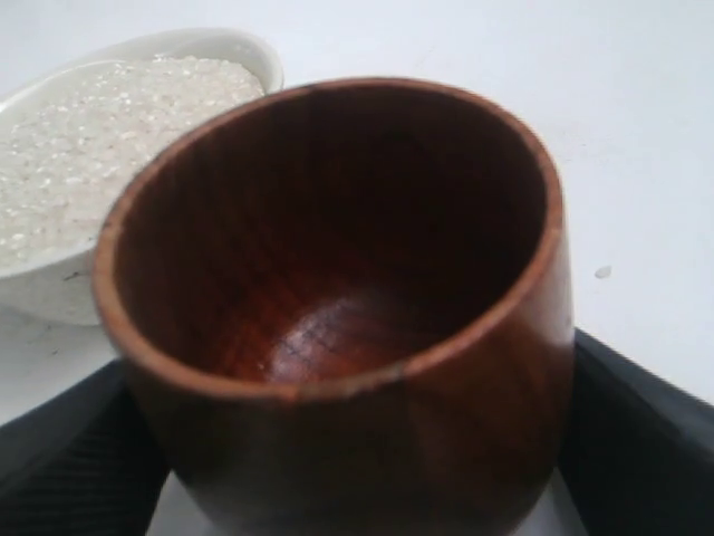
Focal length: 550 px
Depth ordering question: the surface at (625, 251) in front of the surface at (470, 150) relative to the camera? no
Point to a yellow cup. I don't see a yellow cup.
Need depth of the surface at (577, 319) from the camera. Maybe 0.149 m.
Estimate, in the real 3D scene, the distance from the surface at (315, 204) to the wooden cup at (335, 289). The distance is about 0.022 m.
